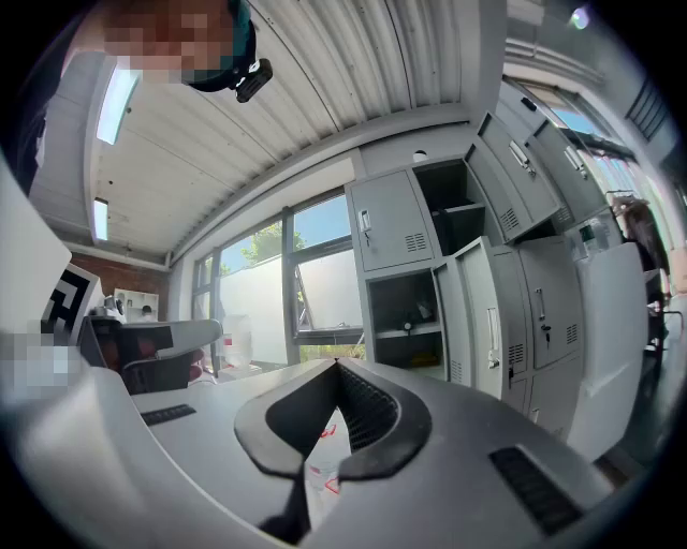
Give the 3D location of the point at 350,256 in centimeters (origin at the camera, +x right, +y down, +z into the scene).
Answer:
(8.7, -19.7, 151.3)

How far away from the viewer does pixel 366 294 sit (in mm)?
586

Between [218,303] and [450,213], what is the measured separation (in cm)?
297.0

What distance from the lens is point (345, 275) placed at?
1.516 meters

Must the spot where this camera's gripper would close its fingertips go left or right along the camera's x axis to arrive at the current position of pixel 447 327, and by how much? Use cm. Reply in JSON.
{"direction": "right", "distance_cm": 34.9}

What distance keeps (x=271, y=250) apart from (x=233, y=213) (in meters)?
0.767

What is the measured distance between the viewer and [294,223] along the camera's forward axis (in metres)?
1.877

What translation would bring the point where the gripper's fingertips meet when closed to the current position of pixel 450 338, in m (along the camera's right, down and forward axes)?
(0.353, 0.140, 0.333)

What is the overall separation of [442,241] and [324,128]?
1558mm

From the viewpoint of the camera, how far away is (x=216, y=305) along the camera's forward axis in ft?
7.195

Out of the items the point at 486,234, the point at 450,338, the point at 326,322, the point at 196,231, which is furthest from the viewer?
the point at 196,231

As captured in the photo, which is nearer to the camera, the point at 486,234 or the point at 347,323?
the point at 486,234

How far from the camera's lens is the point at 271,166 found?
5.032ft

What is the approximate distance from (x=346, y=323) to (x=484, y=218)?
1281 mm

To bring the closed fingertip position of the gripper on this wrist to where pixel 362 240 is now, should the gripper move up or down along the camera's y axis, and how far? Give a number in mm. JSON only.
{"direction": "up", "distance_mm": 200}

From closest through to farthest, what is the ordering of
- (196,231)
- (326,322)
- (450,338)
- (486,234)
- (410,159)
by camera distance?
(450,338) → (486,234) → (410,159) → (326,322) → (196,231)

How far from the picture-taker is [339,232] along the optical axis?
159.4cm

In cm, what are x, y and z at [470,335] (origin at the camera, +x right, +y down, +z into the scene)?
(32.6, 14.5, 33.1)

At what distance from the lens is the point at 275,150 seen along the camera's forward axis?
4.427 feet

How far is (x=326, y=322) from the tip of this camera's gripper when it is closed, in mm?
1489

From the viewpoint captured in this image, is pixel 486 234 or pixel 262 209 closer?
pixel 486 234

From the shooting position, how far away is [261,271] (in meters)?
1.904

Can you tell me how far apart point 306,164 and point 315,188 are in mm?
277

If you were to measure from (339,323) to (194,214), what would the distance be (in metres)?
2.643

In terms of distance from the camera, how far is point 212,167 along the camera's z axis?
4.201 ft

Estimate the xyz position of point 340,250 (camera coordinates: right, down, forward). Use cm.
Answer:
(-0.4, -25.8, 151.1)

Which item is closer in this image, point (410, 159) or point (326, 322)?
point (410, 159)
